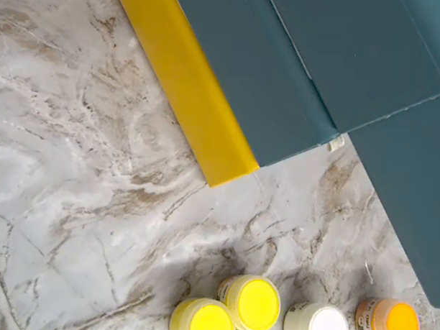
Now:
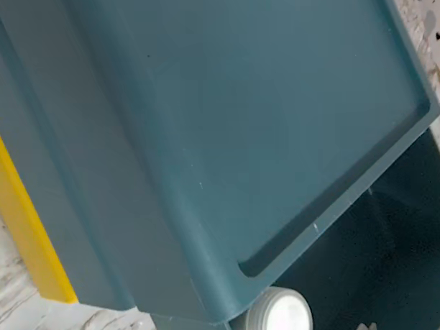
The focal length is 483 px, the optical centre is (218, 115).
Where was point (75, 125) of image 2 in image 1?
out of view
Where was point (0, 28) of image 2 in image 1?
out of view
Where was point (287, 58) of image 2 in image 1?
out of view
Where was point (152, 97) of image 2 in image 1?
out of view
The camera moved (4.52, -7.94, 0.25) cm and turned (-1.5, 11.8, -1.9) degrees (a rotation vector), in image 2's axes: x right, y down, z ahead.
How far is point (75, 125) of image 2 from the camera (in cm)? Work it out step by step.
In image 1: out of view, so can't triangulate
Depth by eye ≈ 19.6 cm
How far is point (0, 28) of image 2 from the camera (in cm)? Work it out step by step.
In image 1: out of view, so can't triangulate
Depth by eye ≈ 22.0 cm
